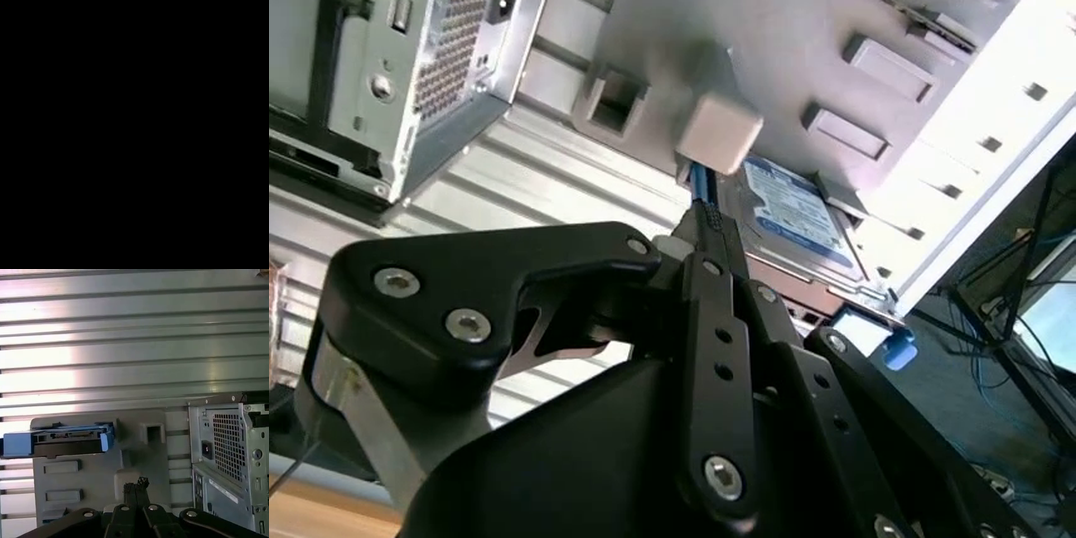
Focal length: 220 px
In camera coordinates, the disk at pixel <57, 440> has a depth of 0.206 metres.
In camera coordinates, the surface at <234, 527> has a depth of 0.101 metres.
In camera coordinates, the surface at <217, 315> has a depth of 0.383 metres.
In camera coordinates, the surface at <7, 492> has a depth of 0.348 metres.
